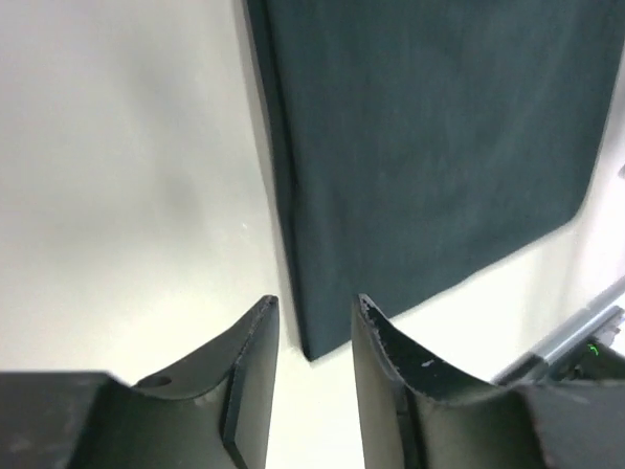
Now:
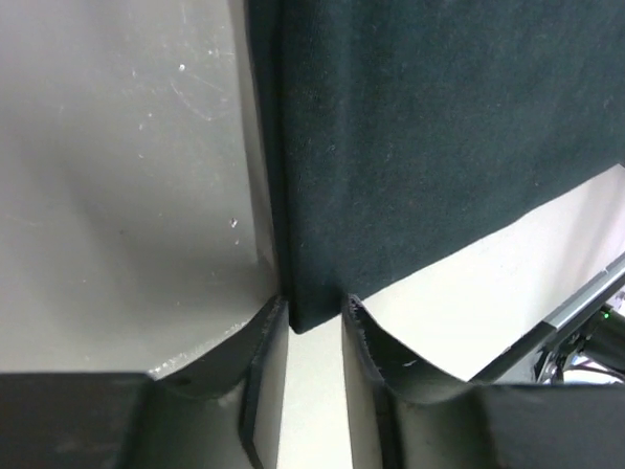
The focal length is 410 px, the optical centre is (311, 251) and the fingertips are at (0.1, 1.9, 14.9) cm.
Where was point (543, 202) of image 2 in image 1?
[479, 268]
